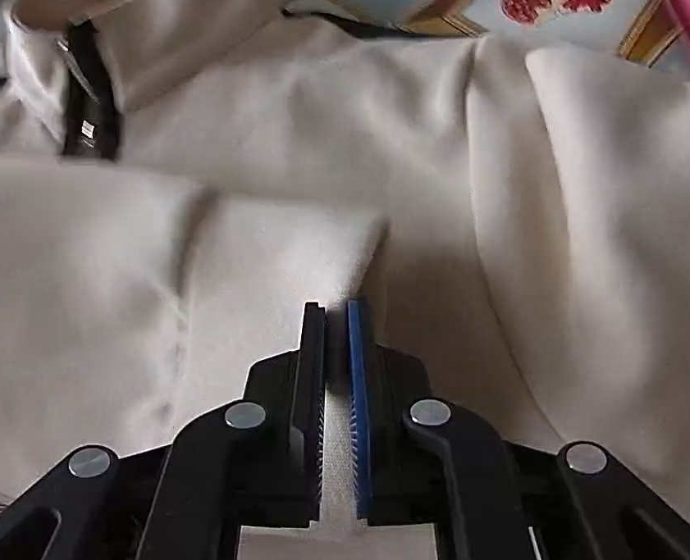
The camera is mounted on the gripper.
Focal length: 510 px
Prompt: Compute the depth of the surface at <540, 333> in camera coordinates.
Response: 14.5 centimetres.

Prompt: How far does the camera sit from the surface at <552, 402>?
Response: 13.6 centimetres.

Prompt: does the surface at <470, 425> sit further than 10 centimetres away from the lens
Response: No.

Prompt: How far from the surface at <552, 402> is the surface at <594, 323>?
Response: 2.6 centimetres.

